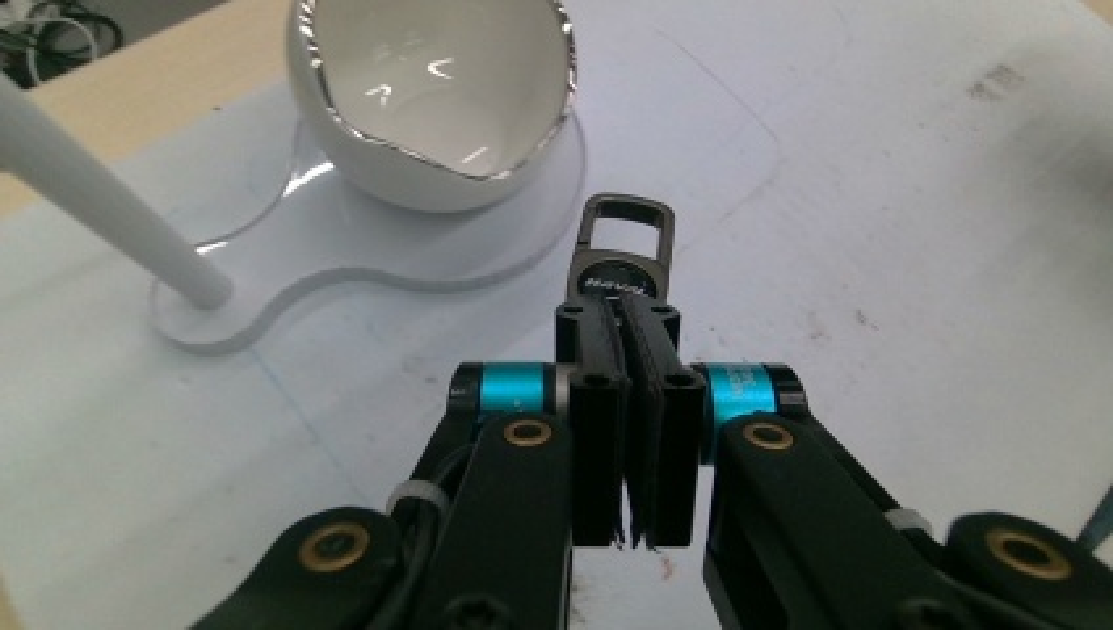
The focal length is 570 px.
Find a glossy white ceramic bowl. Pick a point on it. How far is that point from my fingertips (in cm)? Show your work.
Where the fingertips would meet: pixel (605, 352), depth ≈ 11.4 cm
Glossy white ceramic bowl: pixel (434, 80), depth ≈ 32.1 cm
Ahead = object depth - fingertip depth = 32.1 - 11.4 = 20.7 cm
Right of the fingertips ≈ -7.9 cm
Down from the fingertips ≈ -14.0 cm
Total distance = √(ahead² + right² + down²) = √(20.7² + (-7.9)² + (-14.0)²) = 26.2 cm
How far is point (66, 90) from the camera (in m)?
0.346
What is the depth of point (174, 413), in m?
0.276
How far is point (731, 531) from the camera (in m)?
0.072
